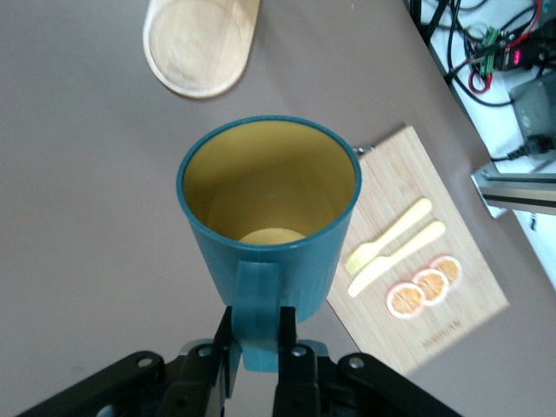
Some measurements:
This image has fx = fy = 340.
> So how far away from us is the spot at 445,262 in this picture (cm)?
51.1cm.
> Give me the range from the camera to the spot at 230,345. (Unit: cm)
13.1cm.
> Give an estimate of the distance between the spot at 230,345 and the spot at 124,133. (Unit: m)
0.407m.
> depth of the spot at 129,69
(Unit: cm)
44.5cm.
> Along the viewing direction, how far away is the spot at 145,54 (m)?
0.445m.
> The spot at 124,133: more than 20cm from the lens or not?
Yes.
